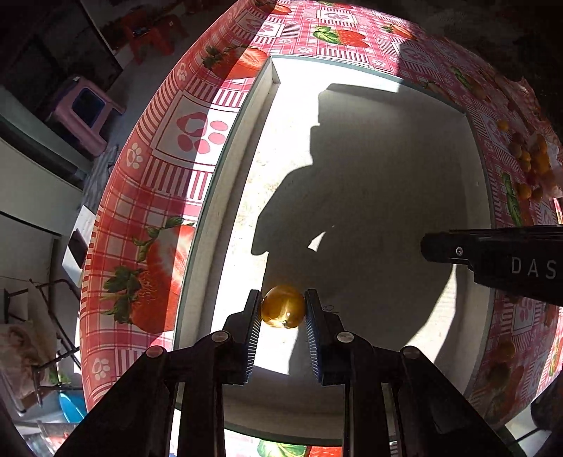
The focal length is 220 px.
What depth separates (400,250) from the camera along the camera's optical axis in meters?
0.140

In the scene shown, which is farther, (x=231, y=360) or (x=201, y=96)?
(x=201, y=96)

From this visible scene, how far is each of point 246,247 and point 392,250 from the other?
3.99 inches

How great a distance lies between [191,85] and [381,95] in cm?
18.4

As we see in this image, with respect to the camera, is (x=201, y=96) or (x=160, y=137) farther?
(x=201, y=96)

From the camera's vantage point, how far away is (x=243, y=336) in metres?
0.074

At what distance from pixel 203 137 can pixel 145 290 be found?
0.432 feet

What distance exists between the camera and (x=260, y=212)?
0.149 meters

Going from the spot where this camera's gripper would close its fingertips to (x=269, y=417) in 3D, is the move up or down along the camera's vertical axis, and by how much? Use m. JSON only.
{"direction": "down", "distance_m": 0.081}

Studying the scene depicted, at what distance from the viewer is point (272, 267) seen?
14.0 cm

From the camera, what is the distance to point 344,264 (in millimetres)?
139

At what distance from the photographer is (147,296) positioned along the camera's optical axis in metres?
0.130

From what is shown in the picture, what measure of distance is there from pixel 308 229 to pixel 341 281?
0.041 metres

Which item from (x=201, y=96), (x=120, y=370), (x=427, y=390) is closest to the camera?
(x=427, y=390)

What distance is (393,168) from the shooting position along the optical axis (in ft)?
0.504

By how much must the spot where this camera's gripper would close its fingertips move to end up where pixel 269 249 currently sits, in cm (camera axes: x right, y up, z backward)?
(-0.9, 2.8, -1.3)

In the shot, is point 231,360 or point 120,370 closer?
point 231,360

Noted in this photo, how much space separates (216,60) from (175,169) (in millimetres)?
144

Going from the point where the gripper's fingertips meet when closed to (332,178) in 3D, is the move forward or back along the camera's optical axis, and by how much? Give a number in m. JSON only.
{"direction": "forward", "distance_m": 0.022}

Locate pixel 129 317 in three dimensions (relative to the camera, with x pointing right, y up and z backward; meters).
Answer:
(-0.110, -0.056, -0.119)

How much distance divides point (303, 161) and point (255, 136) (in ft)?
0.152

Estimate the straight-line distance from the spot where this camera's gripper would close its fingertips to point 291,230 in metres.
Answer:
0.044

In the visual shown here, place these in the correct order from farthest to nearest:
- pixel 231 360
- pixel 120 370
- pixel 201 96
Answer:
pixel 201 96, pixel 120 370, pixel 231 360

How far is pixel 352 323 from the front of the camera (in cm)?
13.1

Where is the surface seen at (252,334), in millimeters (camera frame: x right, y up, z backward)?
(-12, -38, -80)

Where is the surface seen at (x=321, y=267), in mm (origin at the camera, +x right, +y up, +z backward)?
(25, -18, -139)

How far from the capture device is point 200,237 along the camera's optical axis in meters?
0.118
